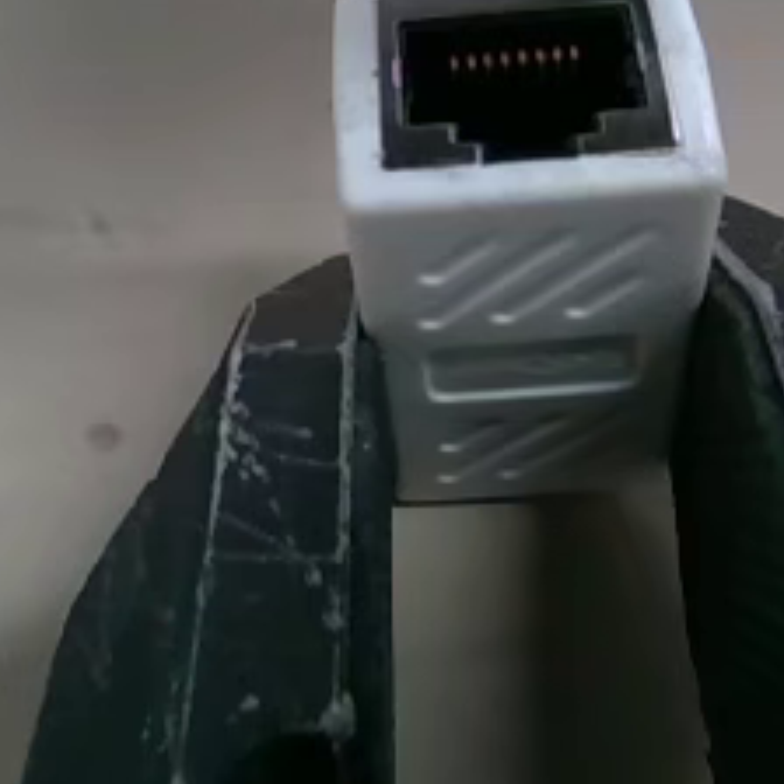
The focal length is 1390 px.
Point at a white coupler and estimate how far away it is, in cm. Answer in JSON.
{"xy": [523, 194], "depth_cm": 7.3}
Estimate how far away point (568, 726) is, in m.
0.08
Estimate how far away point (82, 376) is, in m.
0.10
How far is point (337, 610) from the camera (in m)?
0.06
